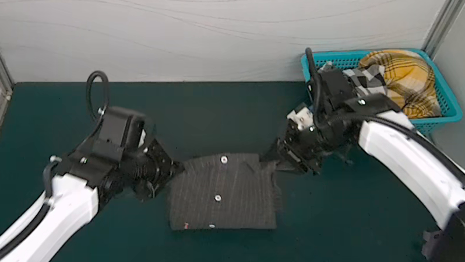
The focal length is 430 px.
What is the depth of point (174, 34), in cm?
114.1
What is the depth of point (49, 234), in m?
0.50
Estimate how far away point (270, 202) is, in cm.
88.5
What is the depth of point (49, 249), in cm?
50.3
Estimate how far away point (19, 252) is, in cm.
46.8
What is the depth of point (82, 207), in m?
0.55
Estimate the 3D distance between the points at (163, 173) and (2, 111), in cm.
72.8
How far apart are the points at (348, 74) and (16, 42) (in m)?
0.90
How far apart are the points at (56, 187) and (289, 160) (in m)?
0.42
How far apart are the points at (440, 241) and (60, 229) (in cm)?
45.2
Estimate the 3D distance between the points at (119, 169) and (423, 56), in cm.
95.0
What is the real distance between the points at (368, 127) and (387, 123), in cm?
2.7
